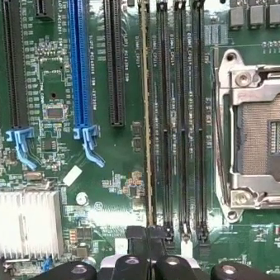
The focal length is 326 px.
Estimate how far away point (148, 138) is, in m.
0.196
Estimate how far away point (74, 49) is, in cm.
19.1
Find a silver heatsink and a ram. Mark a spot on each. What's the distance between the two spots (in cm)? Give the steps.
Silver heatsink: pixel (26, 223), depth: about 20.3 cm
Ram: pixel (146, 108), depth: about 19.3 cm
Offset across the image: about 10.3 cm
Depth offset = 20.3 - 19.3 = 1.0 cm
Straight-line distance = sqrt(offset across the image^2 + depth offset^2) = sqrt(10.3^2 + 1.0^2) = 10.3 cm
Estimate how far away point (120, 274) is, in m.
0.097
